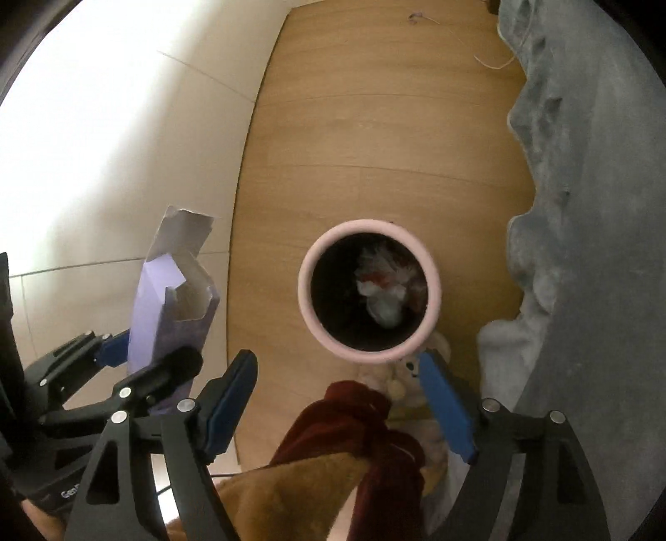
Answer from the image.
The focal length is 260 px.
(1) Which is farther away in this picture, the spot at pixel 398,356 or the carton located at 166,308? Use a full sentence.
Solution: When the spot at pixel 398,356 and the carton located at 166,308 are compared by camera distance, the farther is the spot at pixel 398,356.
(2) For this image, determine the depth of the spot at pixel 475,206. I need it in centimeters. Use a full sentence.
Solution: The depth of the spot at pixel 475,206 is 38.9 centimeters.
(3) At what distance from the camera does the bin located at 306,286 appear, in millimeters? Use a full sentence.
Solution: The distance between the lens and the bin located at 306,286 is 303 millimeters.
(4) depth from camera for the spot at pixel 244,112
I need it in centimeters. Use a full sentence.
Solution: The spot at pixel 244,112 appears at a camera distance of 50.4 centimeters.
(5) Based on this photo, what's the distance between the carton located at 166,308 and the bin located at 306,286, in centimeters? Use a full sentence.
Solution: A string stretched from the carton located at 166,308 to the bin located at 306,286 would measure 22.2 centimeters.
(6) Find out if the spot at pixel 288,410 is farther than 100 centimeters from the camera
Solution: Nope
